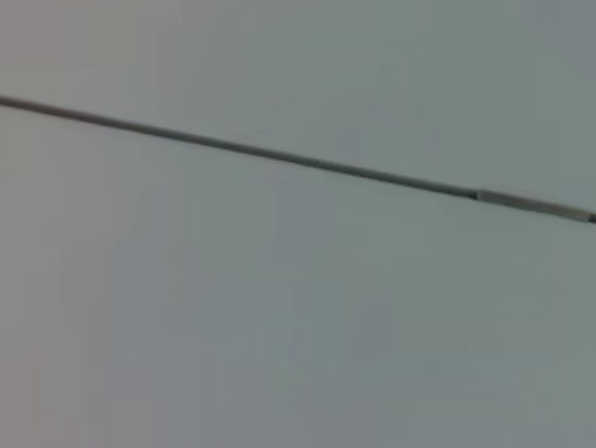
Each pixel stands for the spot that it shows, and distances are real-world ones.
| distance point x=105, y=374 to point x=165, y=53 | 11.8 centimeters |
| range to point x=256, y=363 | 40.2 centimeters |
| camera-to-point x=105, y=374 distance | 40.0 centimeters |
| Euclidean distance point x=522, y=441 to point x=378, y=198 | 10.1 centimeters |
| sensor-to-point x=378, y=198 distance | 41.4 centimeters |
| depth at point x=387, y=228 | 41.2 centimeters |
| range to point x=161, y=88 | 41.8 centimeters |
